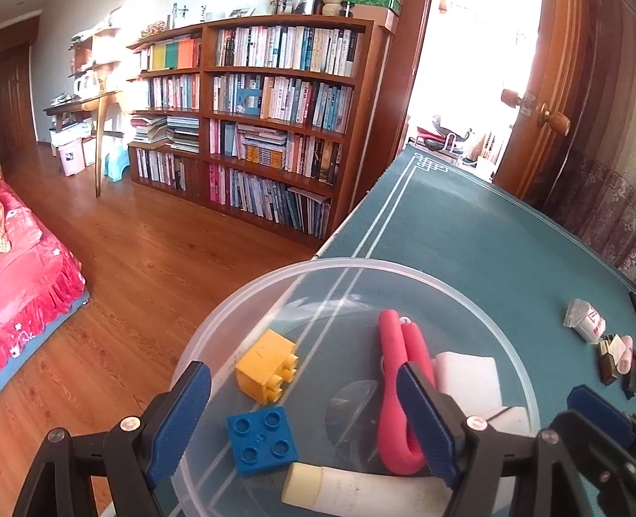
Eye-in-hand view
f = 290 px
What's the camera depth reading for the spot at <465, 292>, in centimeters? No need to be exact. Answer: 25 centimetres.
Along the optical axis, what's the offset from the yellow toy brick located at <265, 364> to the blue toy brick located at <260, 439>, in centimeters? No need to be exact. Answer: -2 centimetres.
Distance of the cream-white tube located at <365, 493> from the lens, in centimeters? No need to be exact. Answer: 10 centimetres.
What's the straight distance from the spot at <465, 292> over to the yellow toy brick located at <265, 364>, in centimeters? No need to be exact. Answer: 21 centimetres.
